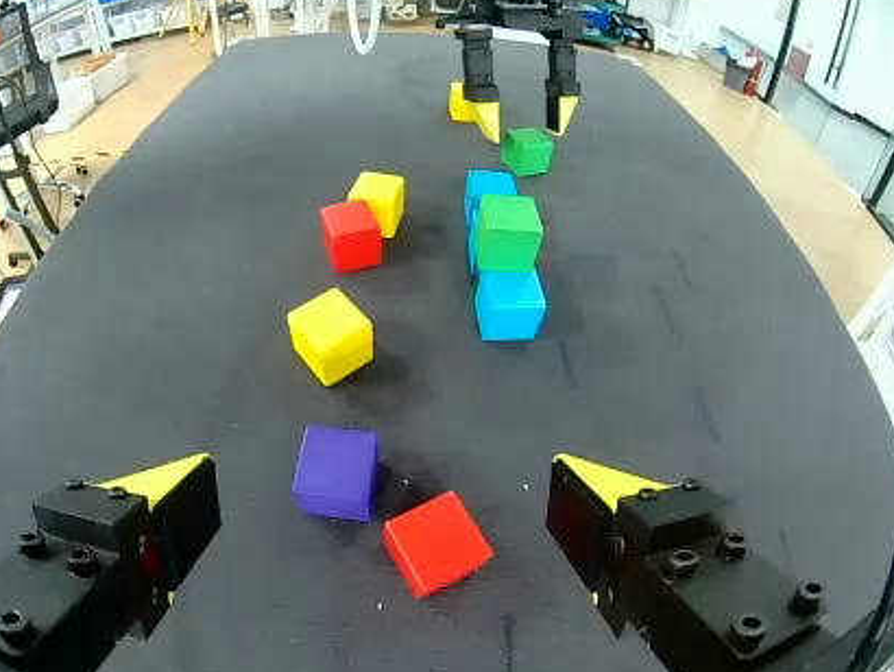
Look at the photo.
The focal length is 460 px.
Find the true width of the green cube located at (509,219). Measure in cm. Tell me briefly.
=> About 3.4 cm across.
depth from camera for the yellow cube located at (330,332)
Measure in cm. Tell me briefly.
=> About 21.4 cm.
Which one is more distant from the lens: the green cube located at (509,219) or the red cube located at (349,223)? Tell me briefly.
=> The red cube.
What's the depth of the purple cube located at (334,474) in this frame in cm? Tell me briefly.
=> I'd say 16.7 cm.
